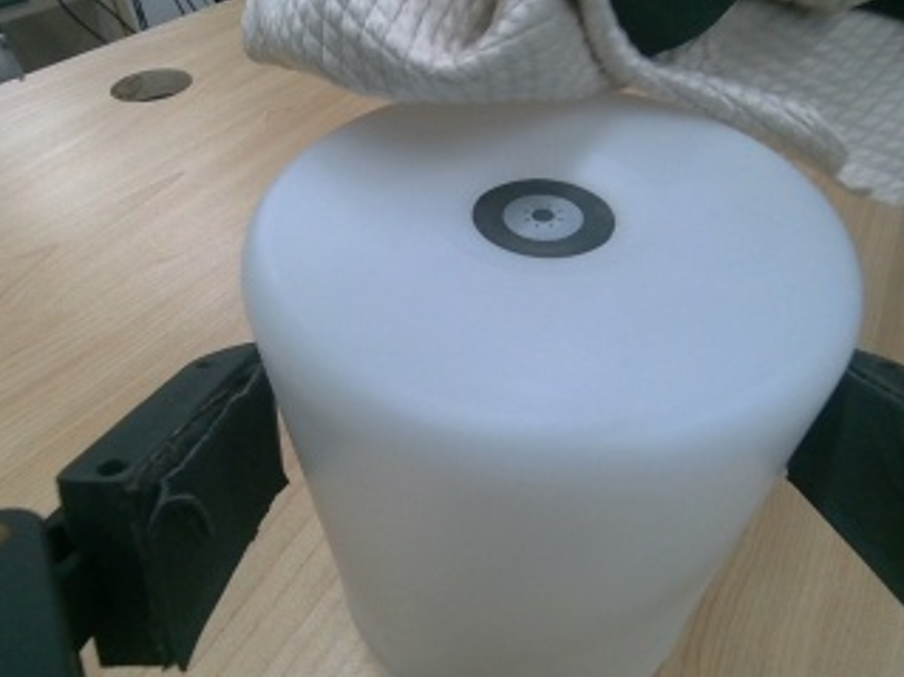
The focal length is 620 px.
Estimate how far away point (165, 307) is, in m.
0.247
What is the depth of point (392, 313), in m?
0.062
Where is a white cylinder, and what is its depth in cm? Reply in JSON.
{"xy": [554, 372], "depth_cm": 5.6}
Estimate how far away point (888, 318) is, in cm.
24.3
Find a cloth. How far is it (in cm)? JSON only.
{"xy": [500, 52], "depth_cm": 9.5}
